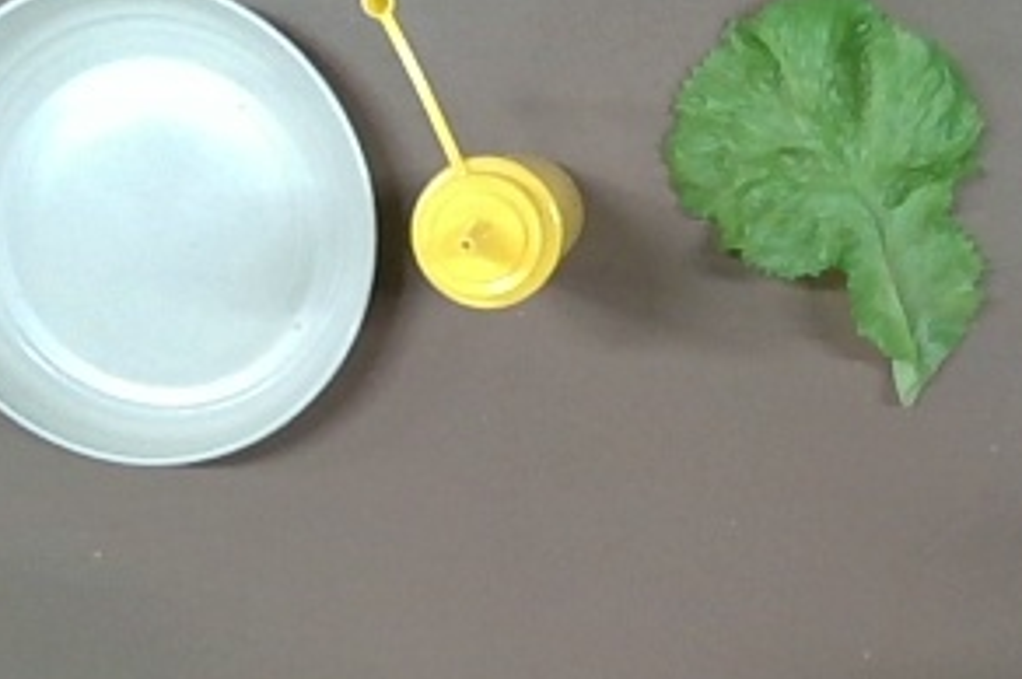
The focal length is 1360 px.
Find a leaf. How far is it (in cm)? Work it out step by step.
Pixel: (824, 134)
Edge pixels: (716, 45), (982, 278)
Size in pixels = √((982 − 716)² + (278 − 45)²) = 354 px
Physical size ≈ 14.3 cm
Depth = focal length × physical size ÷ size in pixels = 1360 × 14.3 ÷ 354 = 54.9 cm
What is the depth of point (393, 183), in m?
0.562
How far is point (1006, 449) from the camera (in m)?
0.573
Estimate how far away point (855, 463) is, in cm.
57.7
